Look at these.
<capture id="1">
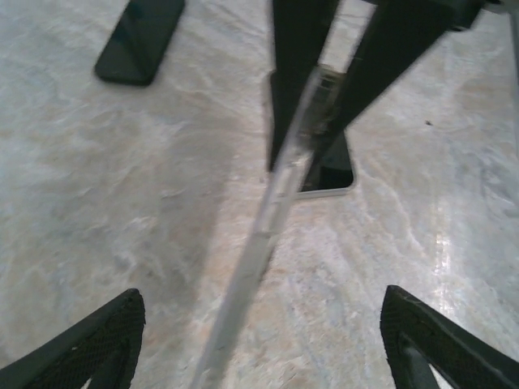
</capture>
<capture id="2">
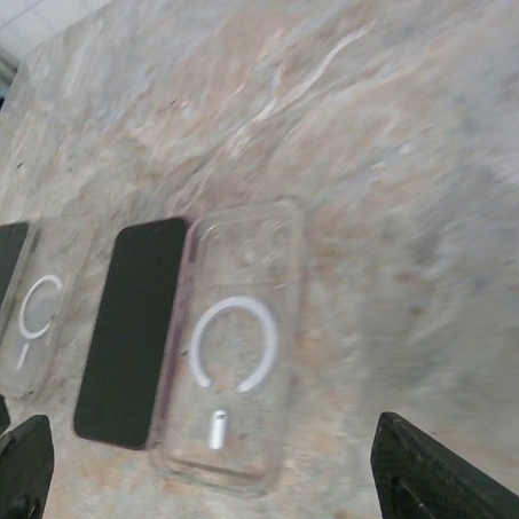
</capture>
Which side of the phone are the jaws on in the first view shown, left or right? right
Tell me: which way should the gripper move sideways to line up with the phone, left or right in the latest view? left
